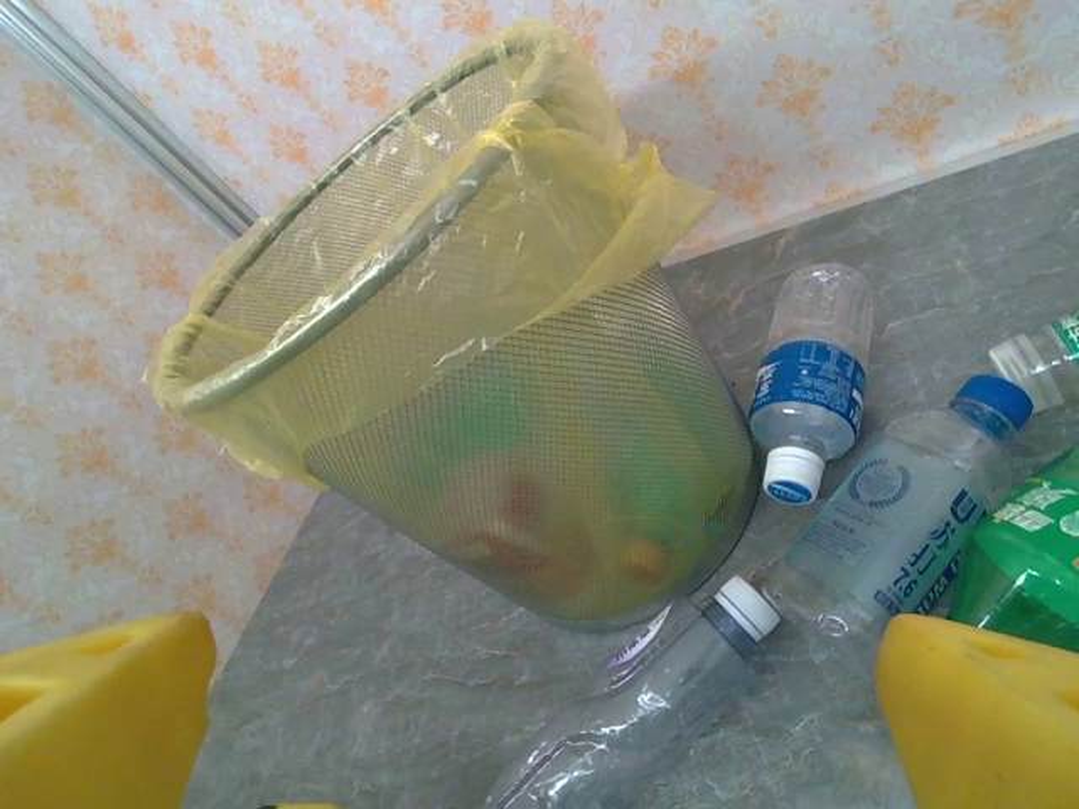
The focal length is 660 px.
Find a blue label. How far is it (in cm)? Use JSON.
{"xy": [811, 371], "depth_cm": 38.2}
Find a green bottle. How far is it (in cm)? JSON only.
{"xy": [1017, 589], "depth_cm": 26.1}
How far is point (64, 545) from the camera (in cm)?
64.3
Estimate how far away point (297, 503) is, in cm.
84.6
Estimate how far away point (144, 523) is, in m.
0.701
